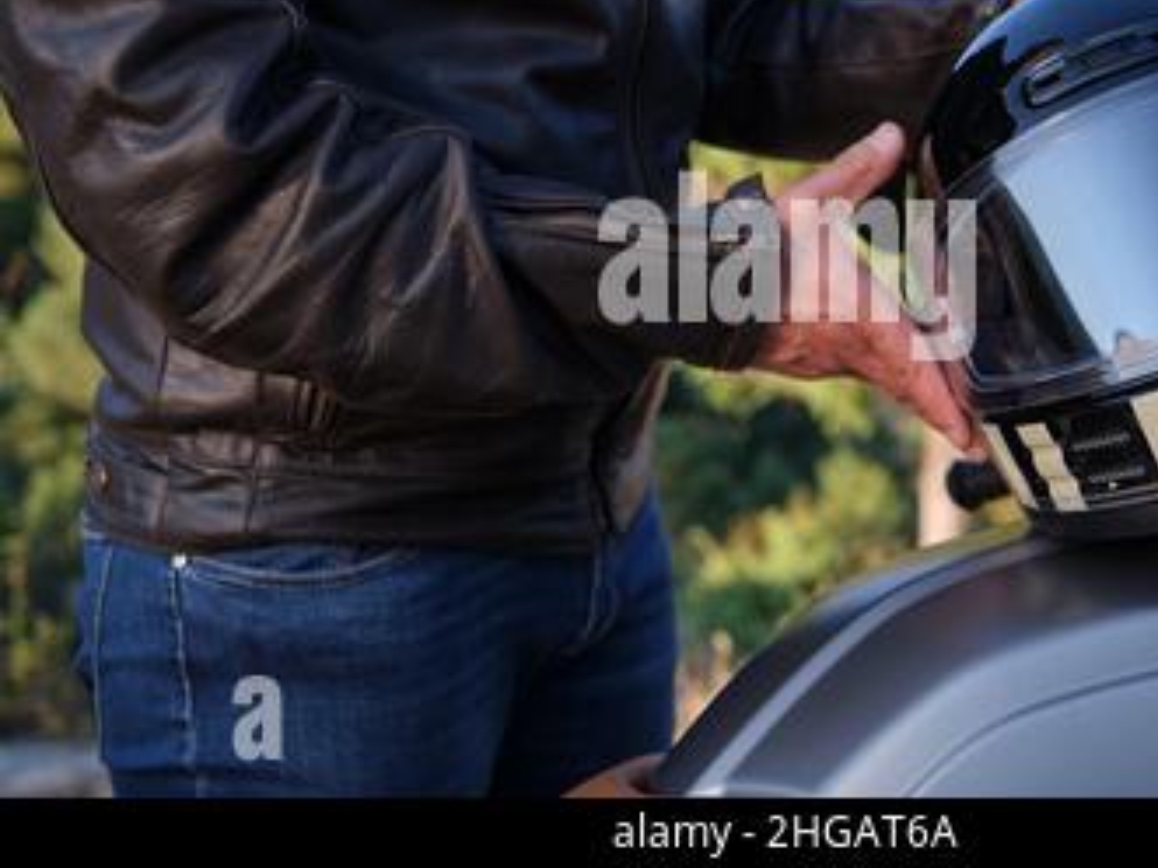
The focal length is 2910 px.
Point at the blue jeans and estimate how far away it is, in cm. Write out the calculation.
Pixel: (379, 666)
Endpoints: (85, 673), (673, 659)
Apparent size = √((673 - 85)² + (673 - 659)²) = 588 px
True size ≈ 31.7 cm
Distance from the camera = focal length · true size / apparent size = 2910 · 31.7 / 588 = 156.9 cm
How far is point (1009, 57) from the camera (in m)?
1.480
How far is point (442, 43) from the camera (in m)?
1.528
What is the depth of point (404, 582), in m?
1.563
